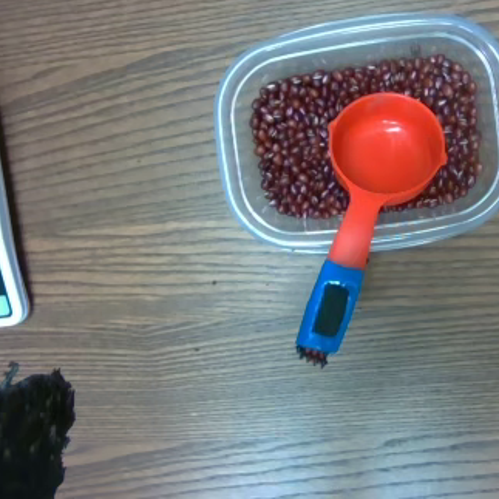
Vertical misalignment, gripper frame, to the bowl at (357,42): how much and which way?
Answer:
4.6 cm up
Distance of the scoop from the lens?
Answer:
28.6 cm
How far do the arm's fingertips sit from the blue handle?
Answer:
16.2 cm
Relative to the gripper, is the scoop on the left? Yes or no?
Answer:
no
In the left-right direction, how far is the bowl at (357,42) from the fingers?
Answer:
1.9 cm right
How much farther forward along the tool axis is the bowl at (357,42) than the fingertips?
Answer:
21.0 cm
